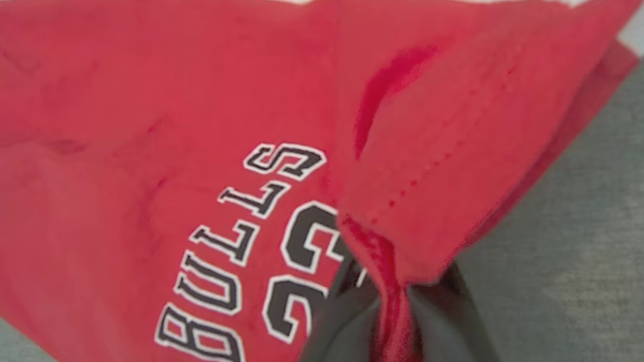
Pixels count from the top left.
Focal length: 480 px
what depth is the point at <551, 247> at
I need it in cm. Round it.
~11 centimeters
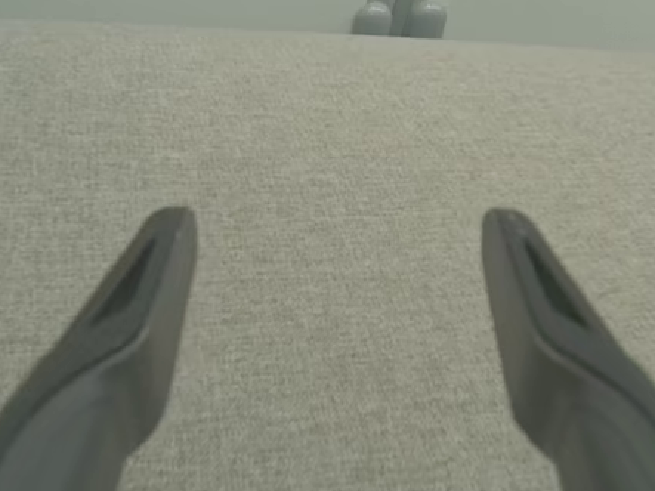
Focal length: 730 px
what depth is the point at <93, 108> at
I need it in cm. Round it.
~25 centimeters
